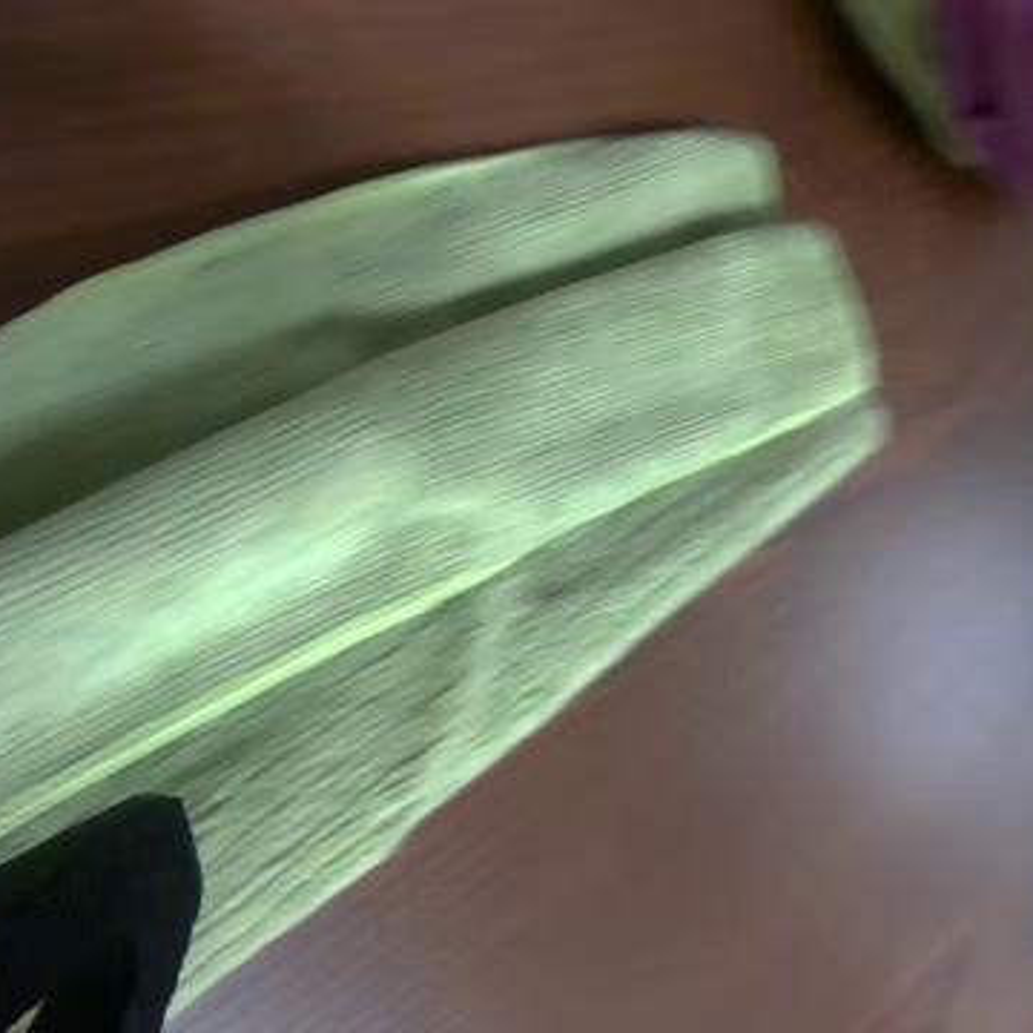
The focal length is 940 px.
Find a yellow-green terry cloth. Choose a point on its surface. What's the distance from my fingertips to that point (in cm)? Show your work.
Where the fingertips would meet: at (605, 847), depth: about 9.5 cm
Yellow-green terry cloth: at (362, 457), depth: about 19.2 cm
Ahead = object depth - fingertip depth = 19.2 - 9.5 = 9.7 cm
Right of the fingertips: about -5.1 cm
Down from the fingertips: about -4.6 cm
Distance = sqrt(ahead^2 + right^2 + down^2) = sqrt(9.7^2 + (-5.1)^2 + (-4.6)^2) = 11.9 cm
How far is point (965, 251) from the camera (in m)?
0.392
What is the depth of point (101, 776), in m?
0.168
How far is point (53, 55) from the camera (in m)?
0.187
